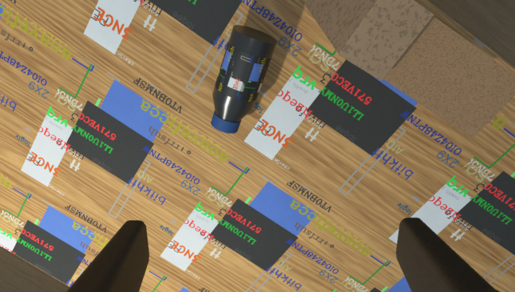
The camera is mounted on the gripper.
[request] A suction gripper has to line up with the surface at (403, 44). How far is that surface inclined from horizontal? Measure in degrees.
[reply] 15°.
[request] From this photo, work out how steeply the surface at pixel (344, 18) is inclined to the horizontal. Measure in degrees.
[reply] 75°.
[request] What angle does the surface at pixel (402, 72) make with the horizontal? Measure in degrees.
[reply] 0°.
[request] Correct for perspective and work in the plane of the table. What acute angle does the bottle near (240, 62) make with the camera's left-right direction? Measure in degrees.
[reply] 71°.
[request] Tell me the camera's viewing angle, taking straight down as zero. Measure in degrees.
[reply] 25°.
